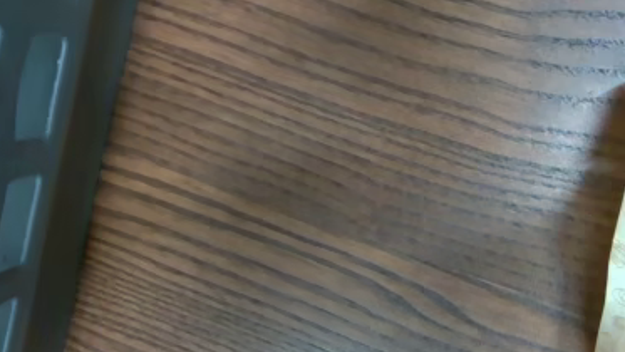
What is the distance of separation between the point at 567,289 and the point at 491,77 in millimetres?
69

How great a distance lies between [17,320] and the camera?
162 mm

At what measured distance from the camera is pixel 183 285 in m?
0.196

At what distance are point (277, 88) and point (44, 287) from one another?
96 millimetres

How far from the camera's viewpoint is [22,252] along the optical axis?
6.07 inches

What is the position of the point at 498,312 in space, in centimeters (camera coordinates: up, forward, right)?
(-4.4, 16.6, 6.0)

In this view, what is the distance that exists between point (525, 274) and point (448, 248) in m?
0.025

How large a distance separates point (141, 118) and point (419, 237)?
10.2 cm

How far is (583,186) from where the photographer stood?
156mm

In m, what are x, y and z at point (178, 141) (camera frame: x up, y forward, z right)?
(0.011, 0.191, -0.044)

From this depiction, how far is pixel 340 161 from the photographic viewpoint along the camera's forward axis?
6.93 inches

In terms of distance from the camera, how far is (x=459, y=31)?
0.162 meters

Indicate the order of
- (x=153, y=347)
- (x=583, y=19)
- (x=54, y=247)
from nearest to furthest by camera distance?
(x=583, y=19) → (x=54, y=247) → (x=153, y=347)

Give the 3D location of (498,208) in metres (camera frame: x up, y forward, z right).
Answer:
(-0.010, 0.164, 0.058)

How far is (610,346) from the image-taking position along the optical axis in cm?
13.1

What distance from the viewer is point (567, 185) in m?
0.157

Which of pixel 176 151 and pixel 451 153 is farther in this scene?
pixel 176 151

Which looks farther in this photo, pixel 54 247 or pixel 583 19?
pixel 54 247

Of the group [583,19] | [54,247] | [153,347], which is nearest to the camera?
[583,19]

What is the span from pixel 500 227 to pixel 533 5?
0.066 metres

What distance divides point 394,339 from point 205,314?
6.8 cm

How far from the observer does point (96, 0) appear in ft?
0.511
